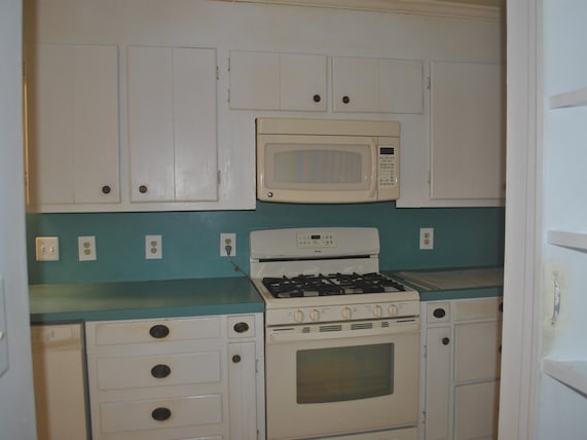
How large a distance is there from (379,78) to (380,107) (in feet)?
0.49

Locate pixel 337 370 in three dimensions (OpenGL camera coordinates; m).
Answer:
(0.21, -0.71, -2.10)

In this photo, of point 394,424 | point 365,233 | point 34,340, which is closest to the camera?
point 34,340

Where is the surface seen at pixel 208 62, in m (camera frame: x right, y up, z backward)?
(-0.42, 0.77, -2.18)

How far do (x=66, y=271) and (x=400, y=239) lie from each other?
75.4 inches

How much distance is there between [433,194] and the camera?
2429 mm

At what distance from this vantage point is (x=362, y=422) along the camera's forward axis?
6.96 feet

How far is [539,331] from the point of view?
2.61ft

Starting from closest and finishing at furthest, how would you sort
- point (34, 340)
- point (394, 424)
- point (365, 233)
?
point (34, 340) → point (394, 424) → point (365, 233)

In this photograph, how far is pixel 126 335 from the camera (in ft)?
6.28

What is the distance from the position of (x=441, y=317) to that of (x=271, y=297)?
86 centimetres

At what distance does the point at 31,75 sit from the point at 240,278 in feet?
4.63

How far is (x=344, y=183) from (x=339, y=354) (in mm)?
840

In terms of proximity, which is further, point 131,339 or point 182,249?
point 182,249

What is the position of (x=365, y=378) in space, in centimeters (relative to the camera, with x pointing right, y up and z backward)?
(35, -76, -213)

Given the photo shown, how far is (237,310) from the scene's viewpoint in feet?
6.54

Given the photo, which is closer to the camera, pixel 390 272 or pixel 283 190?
pixel 283 190

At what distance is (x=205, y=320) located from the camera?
77.6 inches

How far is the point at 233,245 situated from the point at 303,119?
0.82 m

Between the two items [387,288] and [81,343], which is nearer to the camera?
[81,343]

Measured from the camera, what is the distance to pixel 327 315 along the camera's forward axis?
2045mm

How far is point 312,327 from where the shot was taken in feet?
6.67

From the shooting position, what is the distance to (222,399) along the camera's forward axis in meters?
2.01
